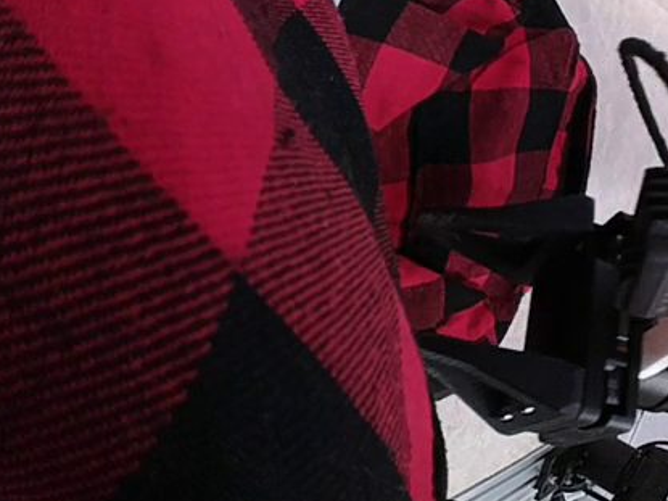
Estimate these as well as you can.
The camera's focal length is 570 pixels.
**Question:** am i right that the spot at pixel (533,332) is further from camera than the spot at pixel (483,380)
Answer yes or no.
**Answer:** Yes.

**Question:** Estimate the camera's range to the spot at pixel (604,371). [centimeters]
**Answer:** 20.0 cm.

**Question:** Please tell me the depth of the spot at pixel (482,385) as seen from the camera. [centimeters]
**Answer:** 21.5 cm.

**Question:** how far away is the spot at pixel (364,39) from the camera in this shot
[centimeters]
**Answer:** 22.8 cm.

**Question:** Can you tell if the spot at pixel (599,166) is closer to the camera than the spot at pixel (470,124)? Answer yes or no.
**Answer:** No.

**Question:** How long would a straight line from the spot at pixel (470,124) to the spot at pixel (604,371) be (centimeters)?
**Answer:** 13.9 cm.

